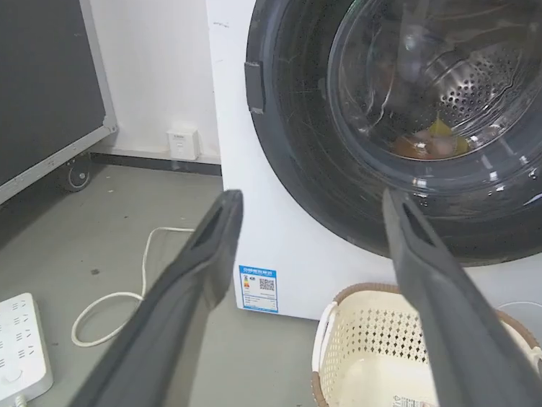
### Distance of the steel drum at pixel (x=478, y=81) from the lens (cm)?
around 40.8 cm

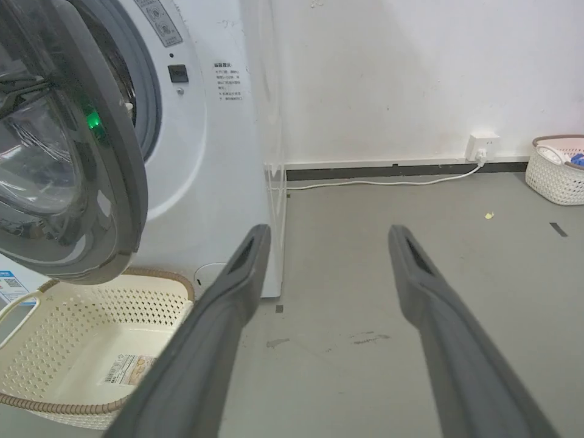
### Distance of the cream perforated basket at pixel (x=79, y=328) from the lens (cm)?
around 63.0 cm

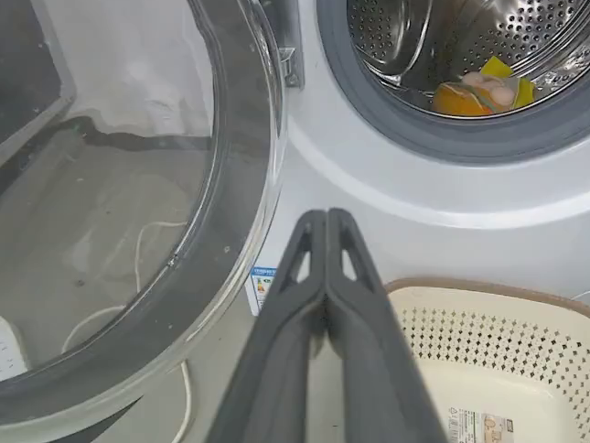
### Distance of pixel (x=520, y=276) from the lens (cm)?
around 55.5 cm

